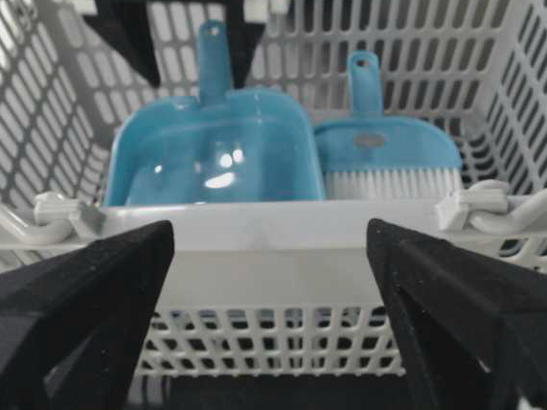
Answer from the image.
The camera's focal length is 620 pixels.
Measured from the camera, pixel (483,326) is 0.097 m away.
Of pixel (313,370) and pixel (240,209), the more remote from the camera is pixel (313,370).
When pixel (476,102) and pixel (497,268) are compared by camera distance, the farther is pixel (476,102).
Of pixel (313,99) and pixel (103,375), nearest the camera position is pixel (103,375).
